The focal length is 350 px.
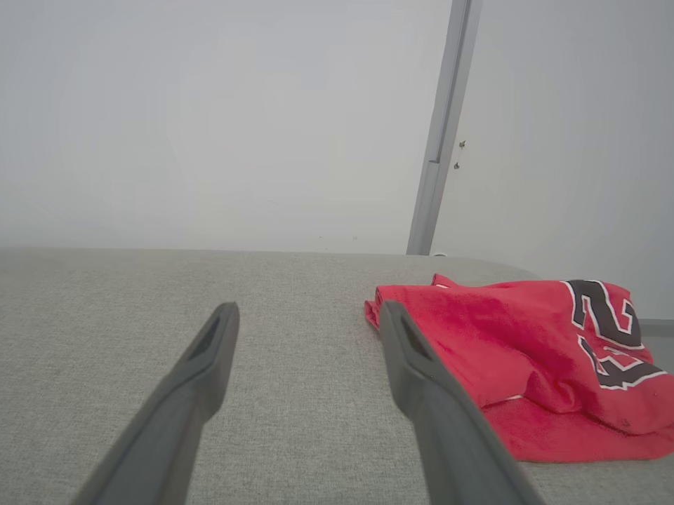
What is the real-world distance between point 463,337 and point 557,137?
2.030ft

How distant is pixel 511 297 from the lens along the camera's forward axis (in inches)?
11.22

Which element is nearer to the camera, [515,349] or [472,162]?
[515,349]

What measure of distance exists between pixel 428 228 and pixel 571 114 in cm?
33.7

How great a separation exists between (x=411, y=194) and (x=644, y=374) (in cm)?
44.4

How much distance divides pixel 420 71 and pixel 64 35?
0.55 metres

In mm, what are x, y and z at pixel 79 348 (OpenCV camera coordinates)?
(-213, 80, 264)

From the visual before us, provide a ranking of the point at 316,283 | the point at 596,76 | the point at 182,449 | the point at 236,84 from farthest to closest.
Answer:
the point at 596,76 > the point at 236,84 > the point at 316,283 > the point at 182,449

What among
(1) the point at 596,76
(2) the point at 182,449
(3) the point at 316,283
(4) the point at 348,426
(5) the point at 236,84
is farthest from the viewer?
(1) the point at 596,76

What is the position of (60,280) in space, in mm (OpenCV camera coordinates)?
(-311, 32, 356)

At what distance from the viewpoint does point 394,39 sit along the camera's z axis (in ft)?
1.77

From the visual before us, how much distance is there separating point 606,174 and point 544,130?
186mm

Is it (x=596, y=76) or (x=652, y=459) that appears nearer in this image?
(x=652, y=459)

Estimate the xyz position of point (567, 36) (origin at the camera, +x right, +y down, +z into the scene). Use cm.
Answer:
(40.4, -38.1, 63.1)

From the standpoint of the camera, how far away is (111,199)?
58.7 cm

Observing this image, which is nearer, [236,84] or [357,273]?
[357,273]

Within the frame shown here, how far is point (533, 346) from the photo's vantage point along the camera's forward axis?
26.4cm

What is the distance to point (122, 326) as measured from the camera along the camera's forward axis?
0.958 ft

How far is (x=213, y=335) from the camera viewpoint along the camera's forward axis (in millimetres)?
87

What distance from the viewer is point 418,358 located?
3.36 inches

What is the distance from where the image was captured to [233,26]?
1.621 feet

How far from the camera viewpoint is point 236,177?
0.60 metres

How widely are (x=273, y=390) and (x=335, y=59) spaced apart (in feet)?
1.64
